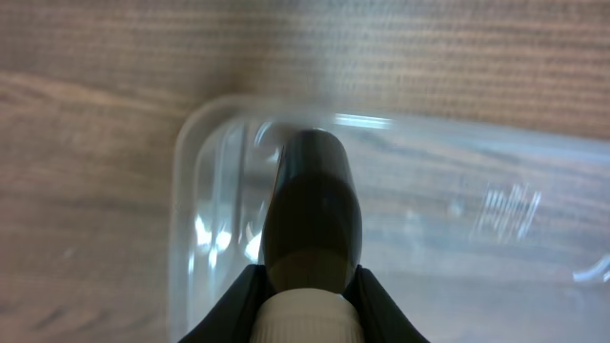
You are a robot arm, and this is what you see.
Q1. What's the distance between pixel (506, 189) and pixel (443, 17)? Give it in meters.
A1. 0.125

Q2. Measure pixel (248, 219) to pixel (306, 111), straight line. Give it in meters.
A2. 0.081

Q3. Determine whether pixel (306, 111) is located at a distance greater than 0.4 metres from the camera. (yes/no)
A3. No

